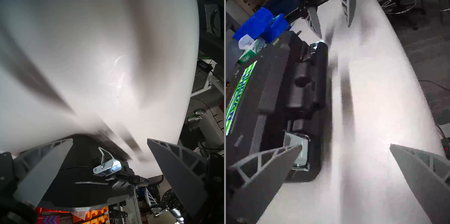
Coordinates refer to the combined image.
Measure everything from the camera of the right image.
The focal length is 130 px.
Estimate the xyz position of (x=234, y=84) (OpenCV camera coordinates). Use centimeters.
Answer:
(-21.8, -5.8, 25.9)

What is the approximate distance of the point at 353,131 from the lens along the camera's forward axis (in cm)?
20.2

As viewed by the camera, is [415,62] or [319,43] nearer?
[319,43]

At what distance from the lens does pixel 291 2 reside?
2.337 ft

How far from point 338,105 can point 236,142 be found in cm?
16.0

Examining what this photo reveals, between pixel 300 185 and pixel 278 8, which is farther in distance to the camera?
pixel 278 8

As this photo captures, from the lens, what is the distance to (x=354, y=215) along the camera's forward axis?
0.150 m

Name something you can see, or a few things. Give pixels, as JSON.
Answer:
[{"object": "latch", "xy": [300, 152]}]

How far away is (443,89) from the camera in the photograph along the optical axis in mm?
955

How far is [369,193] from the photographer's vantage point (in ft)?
0.505

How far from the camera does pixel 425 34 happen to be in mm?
1255

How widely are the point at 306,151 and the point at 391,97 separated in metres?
0.144

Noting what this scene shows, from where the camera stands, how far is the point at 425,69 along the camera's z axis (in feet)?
3.629

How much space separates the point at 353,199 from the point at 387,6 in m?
2.299

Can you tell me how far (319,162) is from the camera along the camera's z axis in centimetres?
19.4

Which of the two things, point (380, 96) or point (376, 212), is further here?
point (380, 96)

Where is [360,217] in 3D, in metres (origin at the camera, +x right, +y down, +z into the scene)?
(0.026, 0.127, 0.146)

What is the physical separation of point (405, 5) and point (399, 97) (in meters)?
1.987
